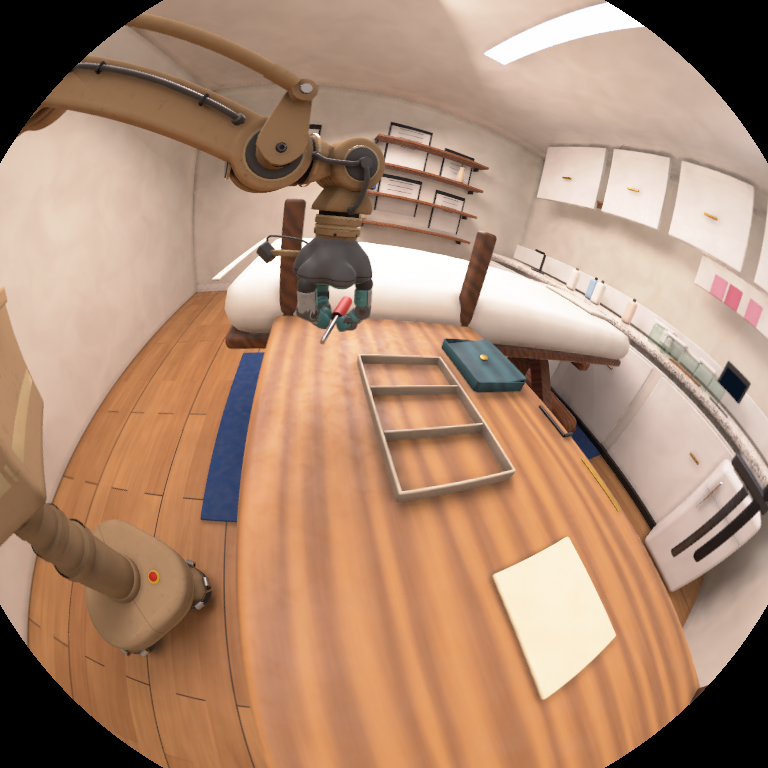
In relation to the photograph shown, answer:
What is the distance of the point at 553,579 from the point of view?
0.697 feet

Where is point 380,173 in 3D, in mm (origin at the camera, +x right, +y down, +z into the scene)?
(-4, -248, 247)

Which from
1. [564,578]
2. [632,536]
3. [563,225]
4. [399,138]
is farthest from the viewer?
[563,225]

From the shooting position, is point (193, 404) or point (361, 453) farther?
point (193, 404)

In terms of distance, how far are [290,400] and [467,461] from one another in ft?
0.937

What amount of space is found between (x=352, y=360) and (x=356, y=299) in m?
0.192

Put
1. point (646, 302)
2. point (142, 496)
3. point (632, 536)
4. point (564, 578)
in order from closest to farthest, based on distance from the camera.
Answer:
point (564, 578)
point (632, 536)
point (142, 496)
point (646, 302)

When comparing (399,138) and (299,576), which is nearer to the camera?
(299,576)

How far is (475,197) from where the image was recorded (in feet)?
9.445

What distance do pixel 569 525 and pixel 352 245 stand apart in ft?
1.595

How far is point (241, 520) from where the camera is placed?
23.8 cm

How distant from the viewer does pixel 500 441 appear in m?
0.409

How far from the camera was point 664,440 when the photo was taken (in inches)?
42.40

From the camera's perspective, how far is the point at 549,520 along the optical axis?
0.954 feet

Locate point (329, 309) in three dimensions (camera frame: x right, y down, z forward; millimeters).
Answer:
(-82, -112, 384)

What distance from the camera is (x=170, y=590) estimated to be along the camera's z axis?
435 mm

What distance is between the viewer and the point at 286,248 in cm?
54.0

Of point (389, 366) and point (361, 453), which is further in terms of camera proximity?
point (389, 366)

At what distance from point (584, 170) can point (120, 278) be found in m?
4.545

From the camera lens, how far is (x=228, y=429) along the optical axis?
127.8 centimetres

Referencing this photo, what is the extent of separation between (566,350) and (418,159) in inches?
117.77

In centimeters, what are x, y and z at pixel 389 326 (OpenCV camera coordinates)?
(1.4, -15.0, 68.8)

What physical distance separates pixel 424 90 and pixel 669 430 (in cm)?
383.2
